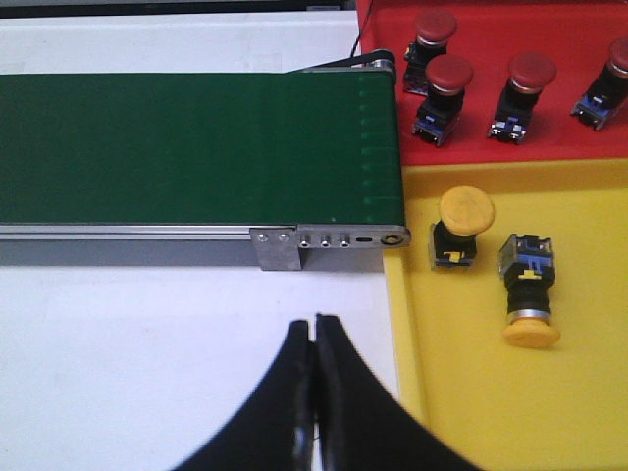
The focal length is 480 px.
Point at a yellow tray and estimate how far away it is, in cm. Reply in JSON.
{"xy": [515, 407], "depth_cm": 34.0}
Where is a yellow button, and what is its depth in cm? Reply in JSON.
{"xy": [467, 210], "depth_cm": 33.2}
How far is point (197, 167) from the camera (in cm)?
36.9
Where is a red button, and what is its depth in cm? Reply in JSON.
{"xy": [533, 69], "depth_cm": 39.0}
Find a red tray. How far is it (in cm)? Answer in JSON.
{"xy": [574, 33], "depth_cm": 52.1}
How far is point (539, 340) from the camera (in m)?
0.344
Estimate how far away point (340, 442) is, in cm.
6.8
